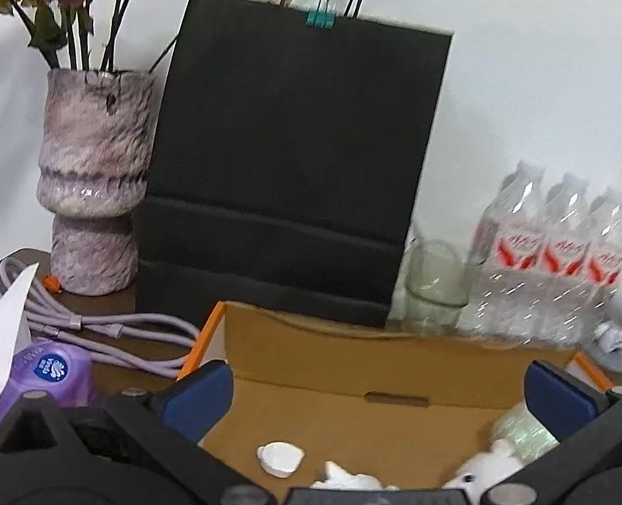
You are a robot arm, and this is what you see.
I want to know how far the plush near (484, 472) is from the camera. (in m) Roughly 0.256 metres.
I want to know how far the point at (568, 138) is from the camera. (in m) Roughly 0.487 metres.
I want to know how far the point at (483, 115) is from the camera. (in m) Roughly 0.489 metres.
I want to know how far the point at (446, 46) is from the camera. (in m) Roughly 0.361 metres.
